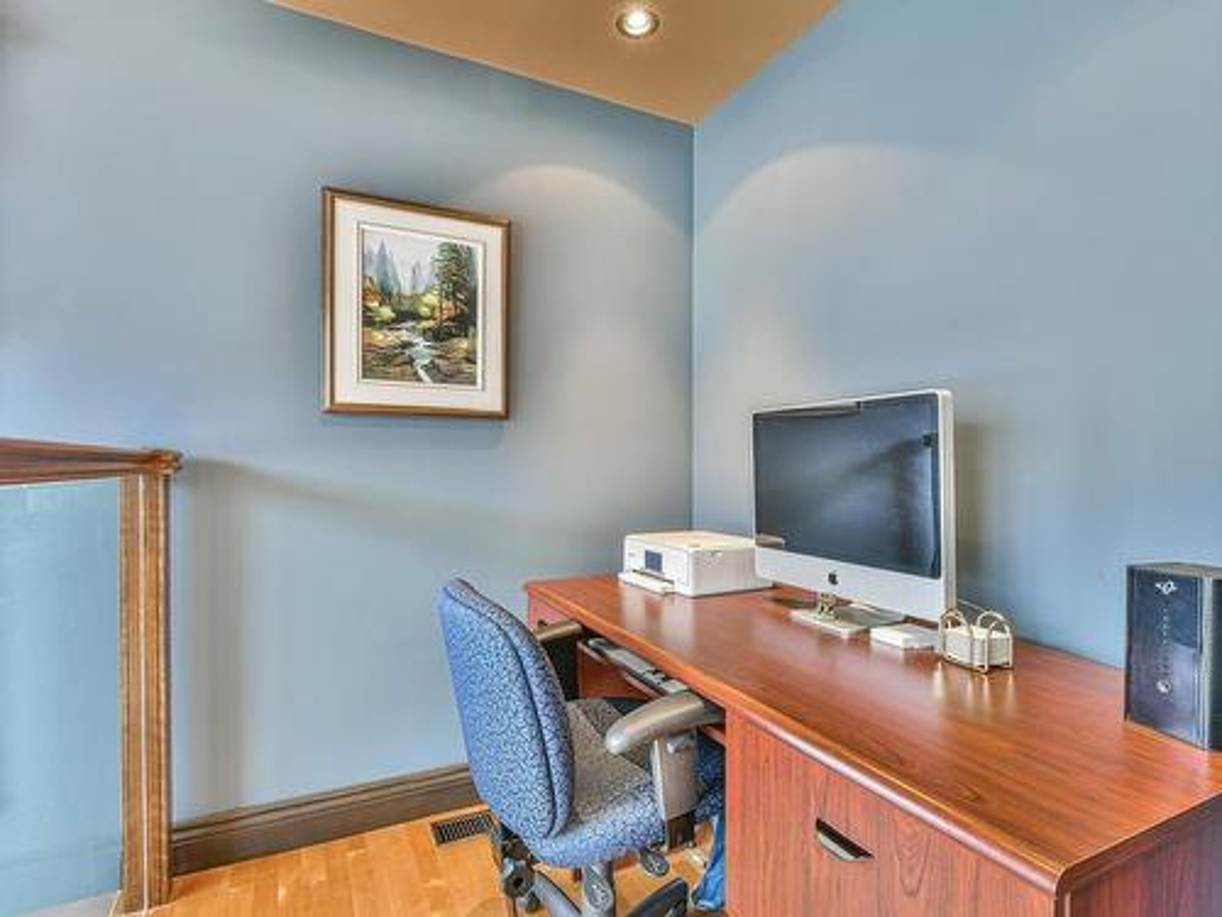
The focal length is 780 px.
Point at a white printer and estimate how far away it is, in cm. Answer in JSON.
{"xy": [690, 563], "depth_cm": 191.1}
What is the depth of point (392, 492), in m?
2.09
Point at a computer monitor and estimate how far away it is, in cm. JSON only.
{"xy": [859, 500], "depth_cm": 159.4}
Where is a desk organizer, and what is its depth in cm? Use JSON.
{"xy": [976, 639], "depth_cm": 137.4}
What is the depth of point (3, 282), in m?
1.71
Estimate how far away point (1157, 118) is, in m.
1.35
